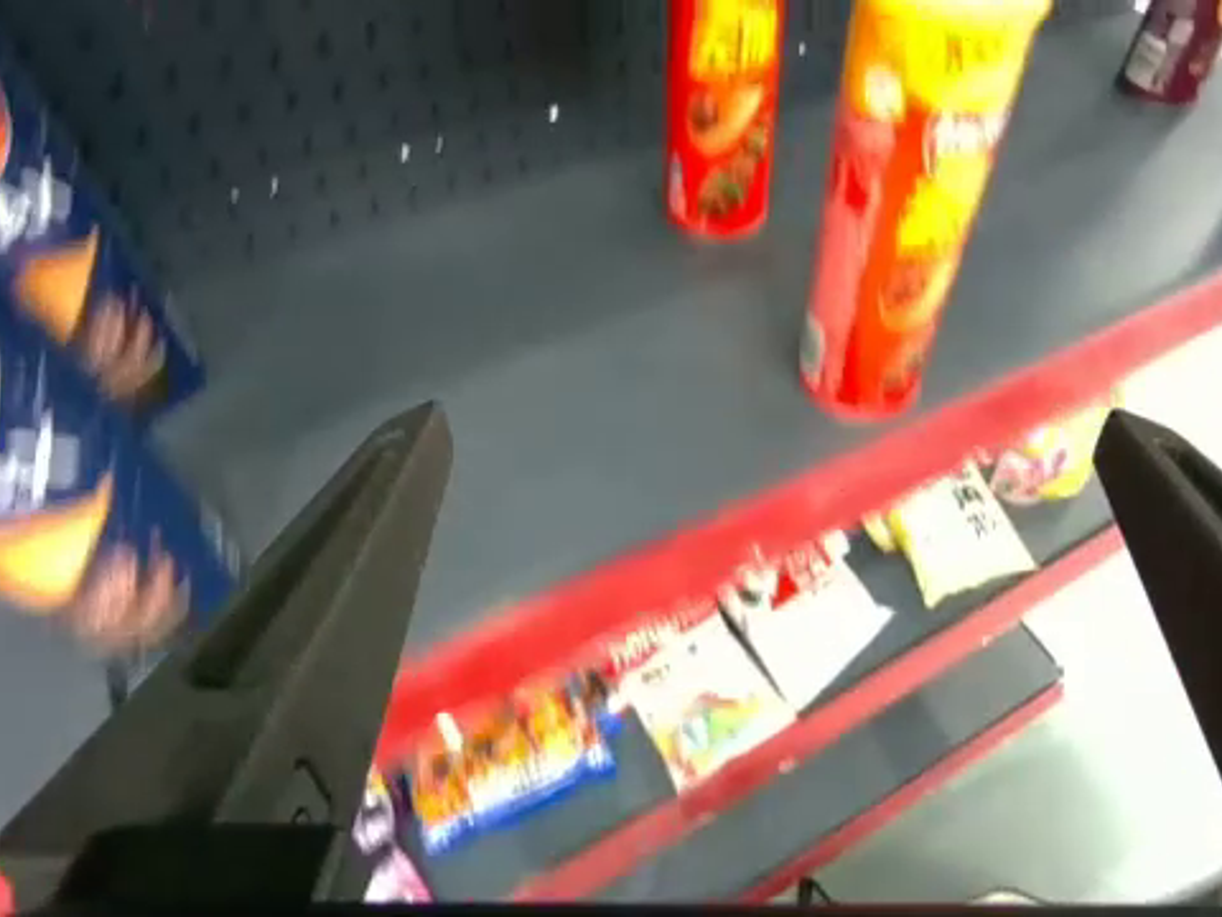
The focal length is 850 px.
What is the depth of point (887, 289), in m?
0.385
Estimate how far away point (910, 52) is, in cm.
30.9
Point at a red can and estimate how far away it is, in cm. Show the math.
Pixel: (709, 154)
Edges: (667, 115), (771, 121)
Size in the image = √((771 - 667)² + (121 - 115)²) = 104 px
Physical size ≈ 6.0 cm
Depth = focal length · physical size / size in the image = 850 · 6.0 / 104 = 49.0 cm
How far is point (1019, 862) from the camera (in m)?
1.222
